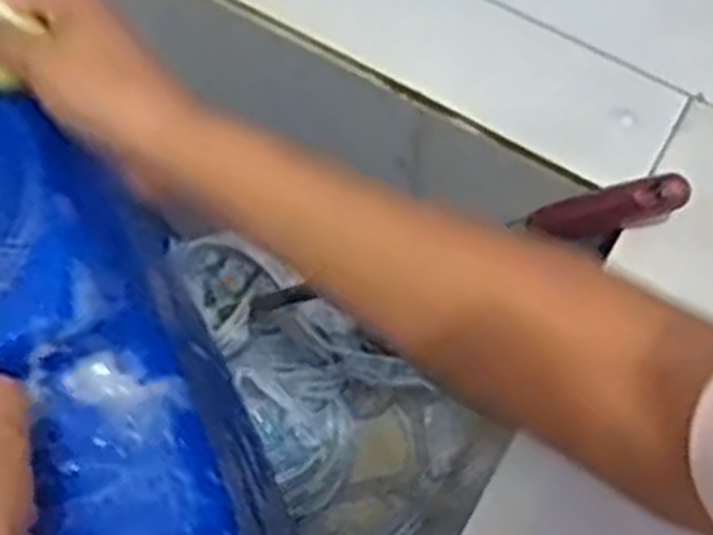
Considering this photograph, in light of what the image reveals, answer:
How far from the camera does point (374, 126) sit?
2.066 ft

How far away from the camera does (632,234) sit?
1.769ft

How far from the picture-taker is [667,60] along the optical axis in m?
0.705

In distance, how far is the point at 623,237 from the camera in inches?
21.28

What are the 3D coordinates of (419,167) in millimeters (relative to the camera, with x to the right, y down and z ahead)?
(38, -59, 627)

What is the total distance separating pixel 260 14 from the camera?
22.94 inches

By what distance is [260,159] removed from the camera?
41.6 centimetres

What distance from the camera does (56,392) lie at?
45.9 cm

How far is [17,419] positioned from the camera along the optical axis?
39.0cm

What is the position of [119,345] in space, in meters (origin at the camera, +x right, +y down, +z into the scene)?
(-0.105, 0.035, 0.470)

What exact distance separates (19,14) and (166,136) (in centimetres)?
10.8

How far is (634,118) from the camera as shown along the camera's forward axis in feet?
1.846

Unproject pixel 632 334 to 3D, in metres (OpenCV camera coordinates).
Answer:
(0.104, 0.025, 0.387)

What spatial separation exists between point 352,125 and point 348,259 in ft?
0.799
